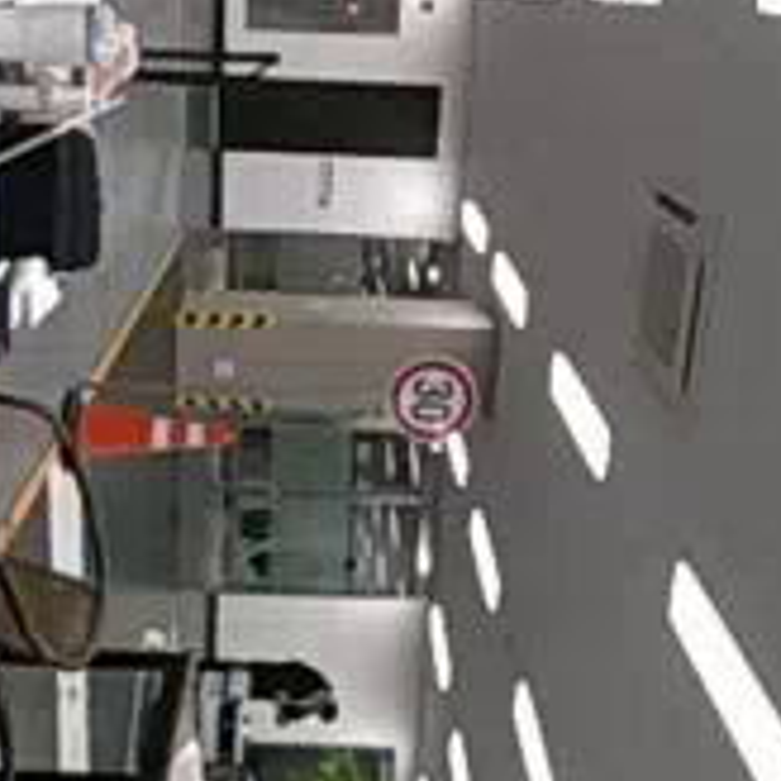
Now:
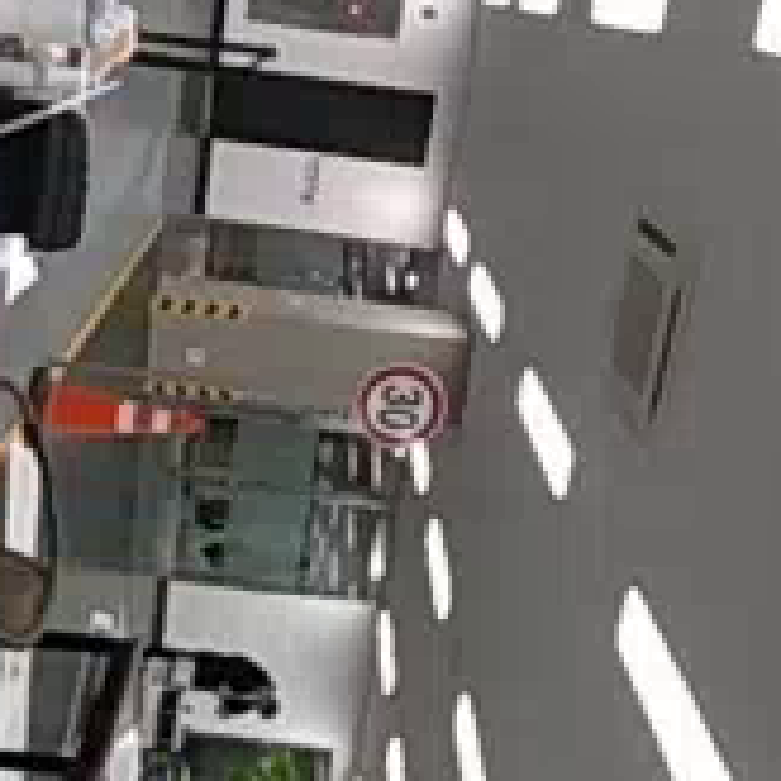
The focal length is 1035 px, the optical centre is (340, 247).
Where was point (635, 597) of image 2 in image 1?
[684, 570]
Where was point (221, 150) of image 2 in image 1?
[232, 161]
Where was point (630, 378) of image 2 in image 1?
[659, 352]
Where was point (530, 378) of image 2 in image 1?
[560, 361]
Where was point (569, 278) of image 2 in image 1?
[590, 257]
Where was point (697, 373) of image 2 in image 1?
[727, 341]
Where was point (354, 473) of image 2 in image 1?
[393, 471]
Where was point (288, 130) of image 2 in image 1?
[297, 136]
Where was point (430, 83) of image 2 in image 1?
[434, 75]
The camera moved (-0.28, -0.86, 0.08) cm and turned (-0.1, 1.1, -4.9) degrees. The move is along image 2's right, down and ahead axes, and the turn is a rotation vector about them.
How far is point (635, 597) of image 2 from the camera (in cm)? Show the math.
Match in image 1: (684, 570)
Lens distortion: small
With the camera's turn undone = (684, 570) rotated by (0.1, -1.1, 4.9) degrees = (633, 593)
Disparity in y = 593 - 597 = -4 px, too small to triangulate
Depth: about 403.2 cm
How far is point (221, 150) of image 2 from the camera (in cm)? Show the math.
Match in image 1: (232, 161)
Lens distortion: small
With the camera's turn undone = (232, 161) rotated by (0.1, -1.1, 4.9) degrees = (220, 149)
Disparity in x = 220 - 221 = -1 px, too small to triangulate
Depth: about 964.8 cm
